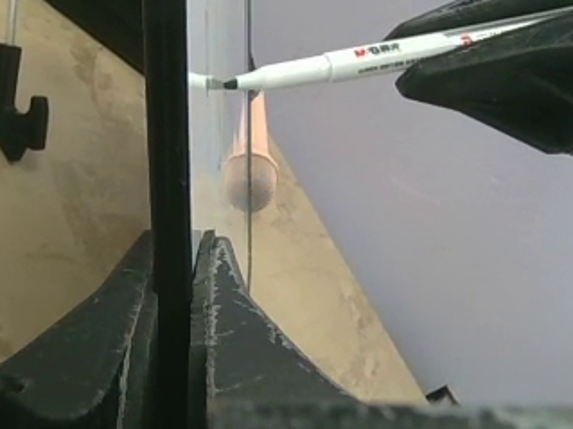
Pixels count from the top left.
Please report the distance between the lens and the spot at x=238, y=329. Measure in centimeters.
It's 9.3 cm away.
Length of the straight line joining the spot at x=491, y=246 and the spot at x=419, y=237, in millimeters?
roughly 72 mm
